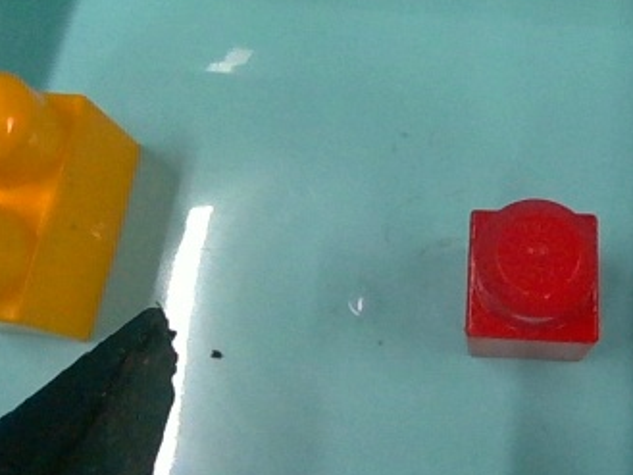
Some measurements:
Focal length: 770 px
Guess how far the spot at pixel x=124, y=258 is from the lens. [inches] Around 10 in.
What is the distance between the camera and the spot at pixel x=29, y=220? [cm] Around 21 cm.
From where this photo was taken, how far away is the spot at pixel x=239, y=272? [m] 0.24 m, roughly.
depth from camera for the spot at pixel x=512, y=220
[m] Roughly 0.17 m from the viewpoint.
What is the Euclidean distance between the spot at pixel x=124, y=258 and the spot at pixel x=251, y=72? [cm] It comes to 7 cm.
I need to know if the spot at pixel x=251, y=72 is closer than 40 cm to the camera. yep
